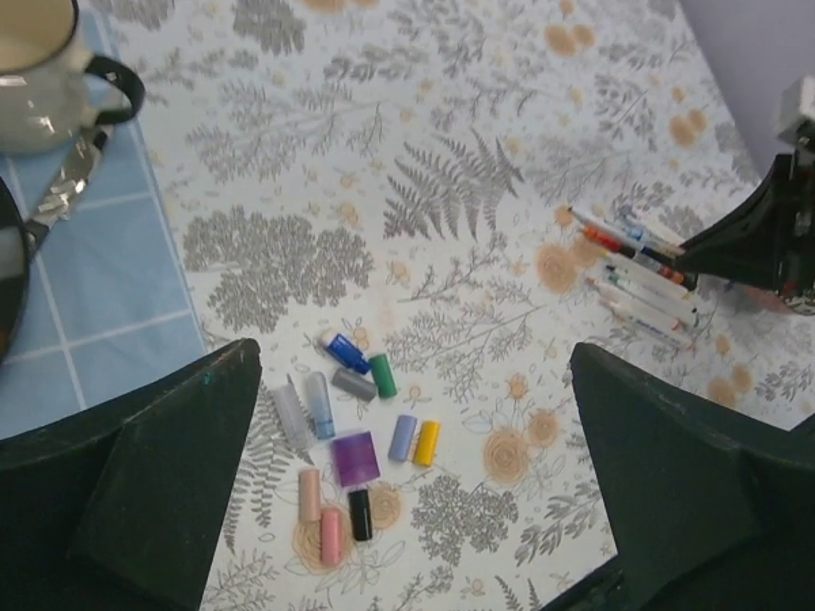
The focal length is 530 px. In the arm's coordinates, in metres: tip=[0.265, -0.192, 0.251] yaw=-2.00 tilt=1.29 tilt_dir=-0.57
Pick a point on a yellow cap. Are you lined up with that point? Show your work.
Yellow cap: pixel (425, 448)
Where the gripper would land if lowered straight down: (266, 436)
Gap right in the image: about 0.108 m
Gap up in the image: about -0.003 m
Image right, in the arm's axes = (cos(yaw), sin(yaw)) = (cos(-2.00), sin(-2.00)) = (-0.416, -0.909)
Image up, in the arm's axes = (-sin(yaw), cos(yaw)) = (0.909, -0.416)
Move = gap right * image right + gap up * image up = 0.108 * (-0.416, -0.909) + (-0.003) * (0.909, -0.416) = (-0.048, -0.097) m
Goal = tip + move = (0.265, -0.192) + (-0.048, -0.097) = (0.217, -0.289) m
Length of the move = sqrt((-0.048)^2 + (-0.097)^2) = 0.108 m
Lined up (within 0.02 m)? 0.108 >= 0.02, so no
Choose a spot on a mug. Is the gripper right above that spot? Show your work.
Mug: pixel (45, 60)
Where the gripper would land if lowered straight down: (266, 436)
Gap right in the image: about -0.143 m
Gap up in the image: about 0.164 m
Image right, in the arm's axes = (cos(yaw), sin(yaw)) = (cos(-2.00), sin(-2.00)) = (-0.416, -0.909)
Image up, in the arm's axes = (-sin(yaw), cos(yaw)) = (0.909, -0.416)
Move = gap right * image right + gap up * image up = -0.143 * (-0.416, -0.909) + 0.164 * (0.909, -0.416) = (0.209, 0.062) m
Goal = tip + move = (0.265, -0.192) + (0.209, 0.062) = (0.474, -0.130) m
Length of the move = sqrt(0.209^2 + 0.062^2) = 0.218 m
Lined up (within 0.02 m)? 0.218 >= 0.02, so no
